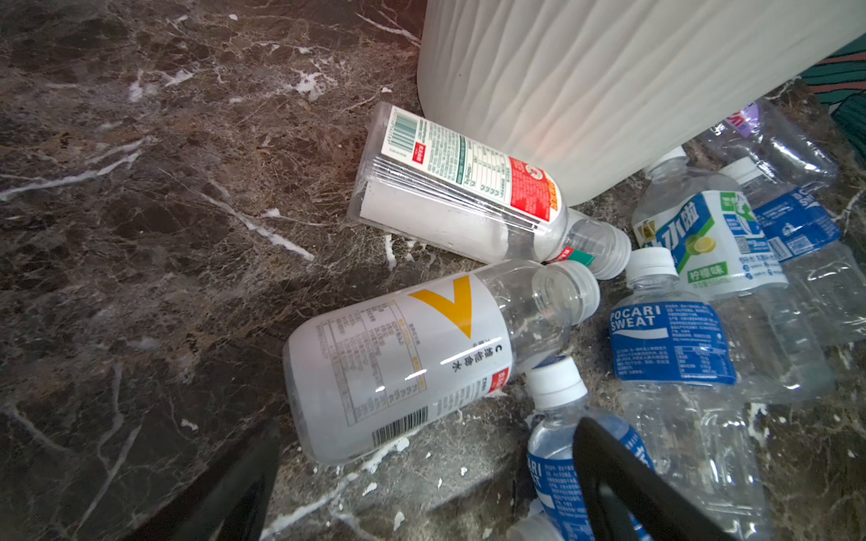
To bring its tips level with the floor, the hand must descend 106 millimeters.
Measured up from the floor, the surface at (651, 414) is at 37 millimeters.
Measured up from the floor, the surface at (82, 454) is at 0 millimeters.
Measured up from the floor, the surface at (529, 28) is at 118 millimeters.
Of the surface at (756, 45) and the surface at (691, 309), the surface at (756, 45) is higher.
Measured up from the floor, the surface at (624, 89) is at 118 millimeters.
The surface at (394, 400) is 67 millimeters above the floor.
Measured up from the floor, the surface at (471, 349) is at 67 millimeters.
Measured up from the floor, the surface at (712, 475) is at 55 millimeters.
